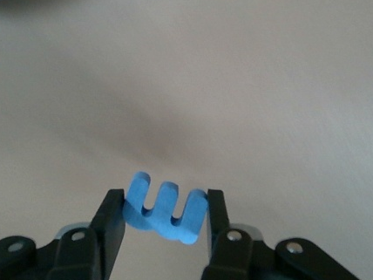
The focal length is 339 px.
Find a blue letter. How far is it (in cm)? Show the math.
Pixel: (165, 208)
Endpoints: (157, 233), (172, 183)
Size in pixels = sqrt((172 - 157)**2 + (233 - 183)**2) = 52 px
True size ~ 2.3 cm
Distance from the camera = focal length * true size / size in pixels = 339 * 2.3 / 52 = 15.0 cm
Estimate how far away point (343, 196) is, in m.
0.21
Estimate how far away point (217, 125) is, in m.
0.21
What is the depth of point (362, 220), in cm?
21.3
